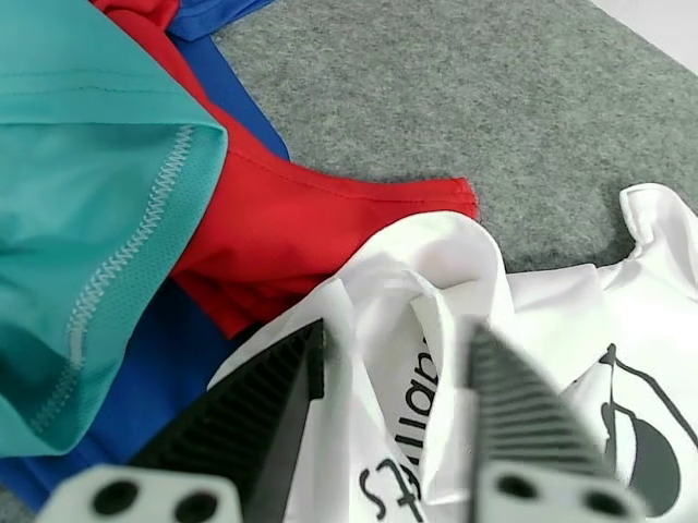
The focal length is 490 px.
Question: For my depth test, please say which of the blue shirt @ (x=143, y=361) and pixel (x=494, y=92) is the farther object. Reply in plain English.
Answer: The farther one is pixel (x=494, y=92).

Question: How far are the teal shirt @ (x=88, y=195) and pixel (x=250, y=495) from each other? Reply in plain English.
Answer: roughly 111 mm

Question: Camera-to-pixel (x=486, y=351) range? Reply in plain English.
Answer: It's 114 mm away.

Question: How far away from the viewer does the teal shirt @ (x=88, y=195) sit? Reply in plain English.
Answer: I'd estimate 151 mm.

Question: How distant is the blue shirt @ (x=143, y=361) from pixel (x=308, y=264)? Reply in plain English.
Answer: About 64 mm apart.

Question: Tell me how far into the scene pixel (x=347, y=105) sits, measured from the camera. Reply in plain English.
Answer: Maybe 237 mm.

